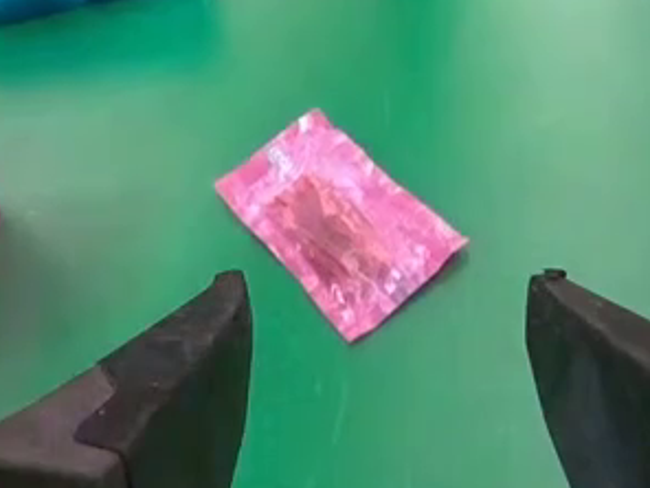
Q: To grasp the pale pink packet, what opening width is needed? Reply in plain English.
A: Somewhere near 60mm.
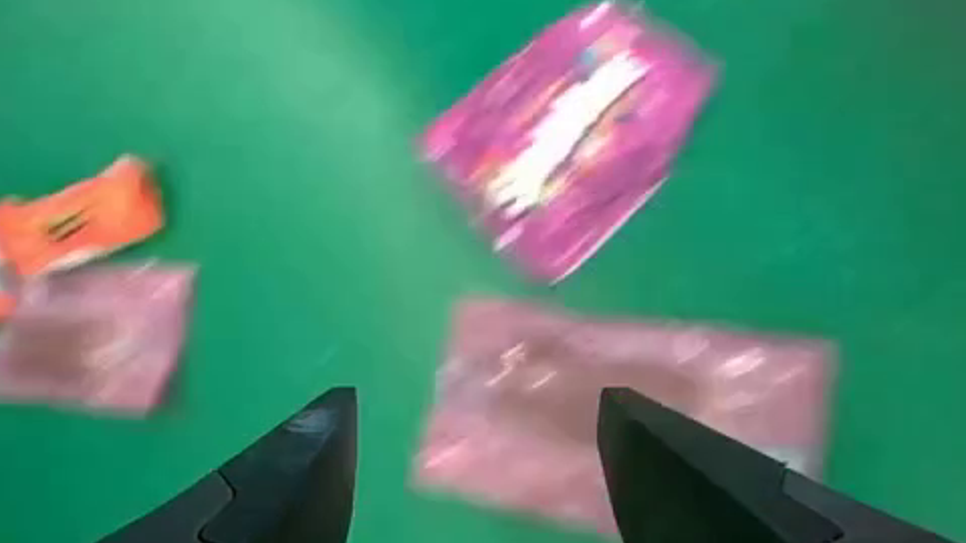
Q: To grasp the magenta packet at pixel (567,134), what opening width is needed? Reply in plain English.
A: Somewhere near 83mm.
